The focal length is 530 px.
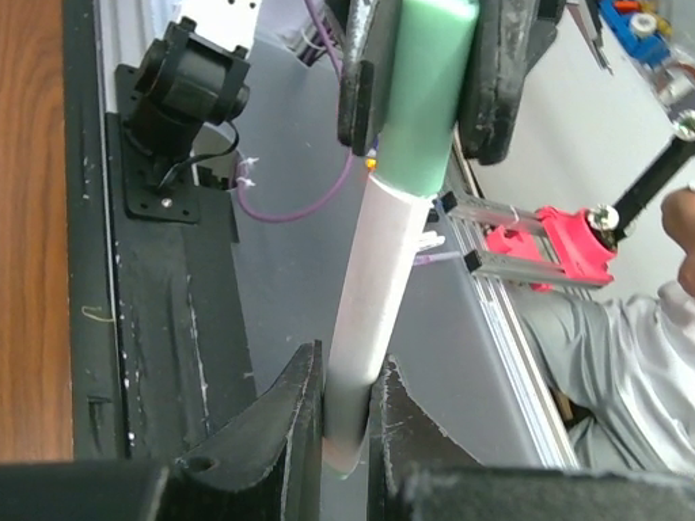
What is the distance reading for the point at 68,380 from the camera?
1.312 feet

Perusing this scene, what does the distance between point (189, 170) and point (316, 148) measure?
0.218 m

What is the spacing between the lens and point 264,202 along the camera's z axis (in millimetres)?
616

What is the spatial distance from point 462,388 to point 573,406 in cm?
59.4

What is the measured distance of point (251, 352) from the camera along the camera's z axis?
0.500 metres

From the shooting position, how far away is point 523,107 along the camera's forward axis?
105.17 inches

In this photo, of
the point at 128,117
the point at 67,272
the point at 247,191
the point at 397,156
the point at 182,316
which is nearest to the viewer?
the point at 397,156

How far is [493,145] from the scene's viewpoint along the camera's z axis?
0.083m

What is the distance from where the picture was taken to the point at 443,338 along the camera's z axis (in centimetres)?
68.6

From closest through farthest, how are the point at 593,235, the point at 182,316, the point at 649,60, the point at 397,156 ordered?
the point at 397,156 < the point at 182,316 < the point at 593,235 < the point at 649,60

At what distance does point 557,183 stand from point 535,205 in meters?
0.149

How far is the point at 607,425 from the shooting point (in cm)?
105.8

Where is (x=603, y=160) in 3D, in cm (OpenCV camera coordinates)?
(115.6, -45.1, 232.6)

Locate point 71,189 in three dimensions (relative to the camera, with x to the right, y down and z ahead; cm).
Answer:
(-24.9, -6.4, 48.9)

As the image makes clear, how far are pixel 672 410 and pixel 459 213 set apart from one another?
612 millimetres

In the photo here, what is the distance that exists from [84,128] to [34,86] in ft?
0.186

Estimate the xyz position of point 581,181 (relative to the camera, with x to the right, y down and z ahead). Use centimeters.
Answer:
(108.8, -36.9, 239.9)

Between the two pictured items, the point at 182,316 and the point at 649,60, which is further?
the point at 649,60

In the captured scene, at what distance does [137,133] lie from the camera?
53.2 cm

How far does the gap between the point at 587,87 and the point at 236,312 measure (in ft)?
7.934

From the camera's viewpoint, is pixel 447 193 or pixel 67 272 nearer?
pixel 67 272

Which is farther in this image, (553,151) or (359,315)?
(553,151)

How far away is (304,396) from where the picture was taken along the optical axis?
0.351 feet
